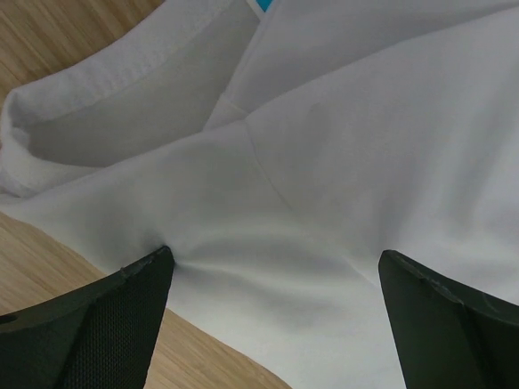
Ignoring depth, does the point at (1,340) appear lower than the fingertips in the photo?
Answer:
Yes.
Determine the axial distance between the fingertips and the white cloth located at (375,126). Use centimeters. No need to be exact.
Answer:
3 cm in the pointing direction.
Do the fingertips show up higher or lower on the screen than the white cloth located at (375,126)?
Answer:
The fingertips are lower in the picture.
